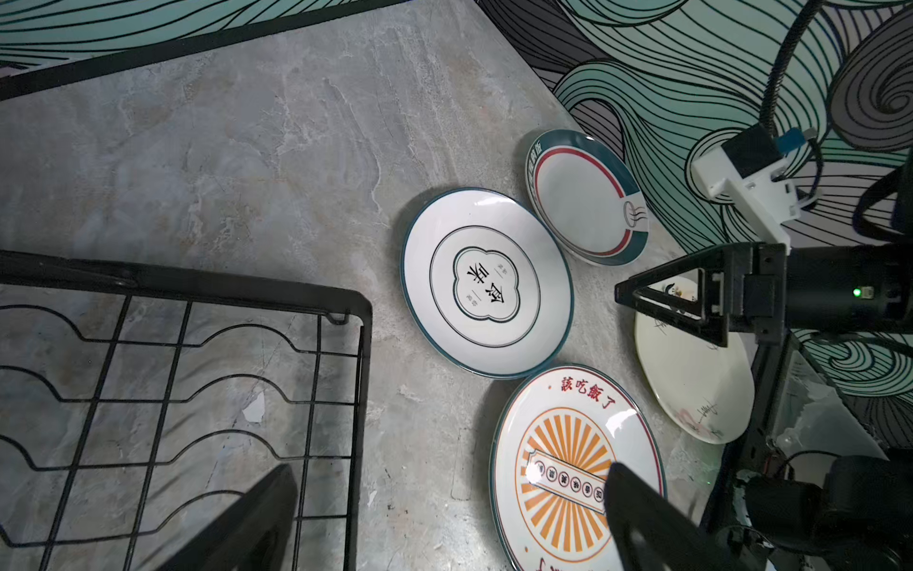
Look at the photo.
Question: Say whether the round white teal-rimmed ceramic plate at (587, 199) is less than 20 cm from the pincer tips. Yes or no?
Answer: no

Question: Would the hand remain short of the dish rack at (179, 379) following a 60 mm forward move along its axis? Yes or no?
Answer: yes

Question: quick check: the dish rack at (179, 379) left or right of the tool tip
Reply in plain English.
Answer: Relative to my fingers, the dish rack at (179, 379) is on my left.

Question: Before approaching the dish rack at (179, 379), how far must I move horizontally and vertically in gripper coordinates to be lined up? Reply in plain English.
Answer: The sideways and vertical offset from the gripper's axis to the dish rack at (179, 379) is 19.5 cm left and 6.9 cm down.

